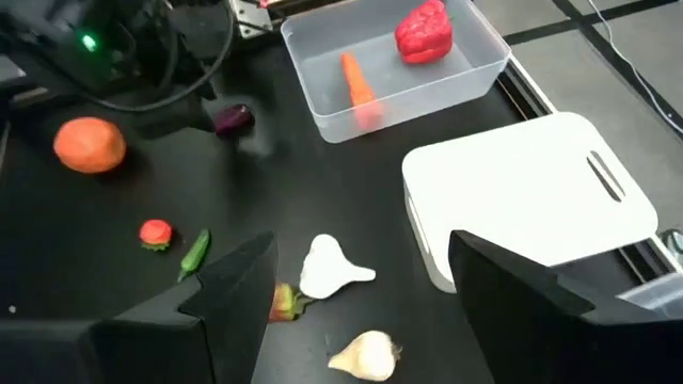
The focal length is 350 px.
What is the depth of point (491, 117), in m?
0.457
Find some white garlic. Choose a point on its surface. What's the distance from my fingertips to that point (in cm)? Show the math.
Where the fingertips would meet: pixel (373, 250), depth ≈ 10.9 cm
White garlic: pixel (328, 272), depth ≈ 34.7 cm
Ahead = object depth − fingertip depth = 34.7 − 10.9 = 23.8 cm
Right of the fingertips ≈ -2.2 cm
Down from the fingertips ≈ 6.2 cm
Distance = √(ahead² + right² + down²) = √(23.8² + (-2.2)² + 6.2²) = 24.7 cm
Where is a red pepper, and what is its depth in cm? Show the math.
Position in the image: (423, 33)
Edges: (397, 44), (449, 23)
Size in the image = √((449 − 397)² + (44 − 23)²) = 56 px
Physical size ≈ 7.3 cm
Distance = focal length × physical size ÷ size in the image = 350 × 7.3 ÷ 56 = 45.6 cm
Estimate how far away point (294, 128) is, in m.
0.487
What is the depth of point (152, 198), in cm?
45.8
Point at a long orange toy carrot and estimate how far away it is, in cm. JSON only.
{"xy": [368, 113], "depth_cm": 42.0}
